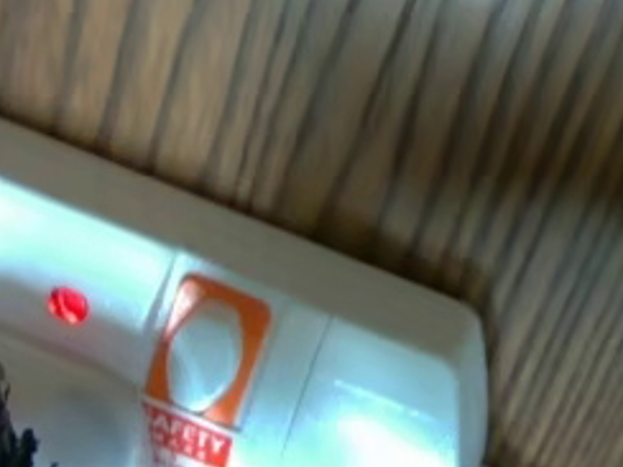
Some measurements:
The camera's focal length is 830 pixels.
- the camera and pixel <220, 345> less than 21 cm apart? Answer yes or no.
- yes
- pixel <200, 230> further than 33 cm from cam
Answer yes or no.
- no
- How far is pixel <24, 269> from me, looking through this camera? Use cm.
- 14.3 cm
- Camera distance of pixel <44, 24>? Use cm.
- 15.2 cm
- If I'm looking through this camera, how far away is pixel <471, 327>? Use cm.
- 13.7 cm
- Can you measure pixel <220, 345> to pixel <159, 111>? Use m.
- 0.044 m
